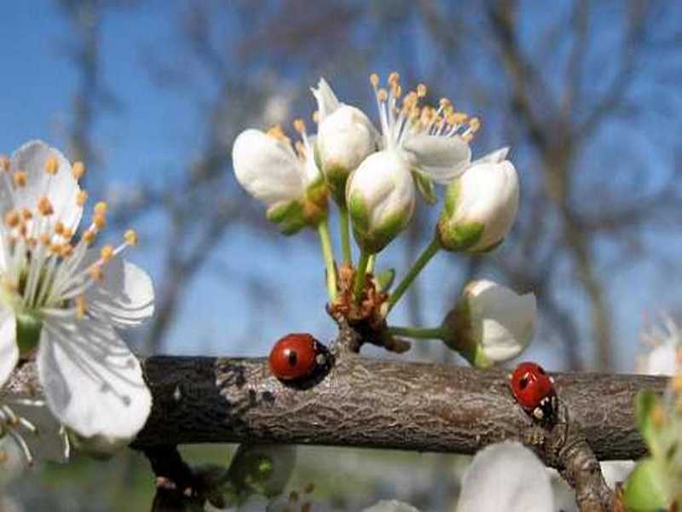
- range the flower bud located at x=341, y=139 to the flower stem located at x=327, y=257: 0.9 cm
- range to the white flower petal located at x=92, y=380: 11.3 cm
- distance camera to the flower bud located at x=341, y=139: 12.7 cm
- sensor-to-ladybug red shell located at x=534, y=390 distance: 11.3 cm
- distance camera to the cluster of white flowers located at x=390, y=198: 12.4 cm
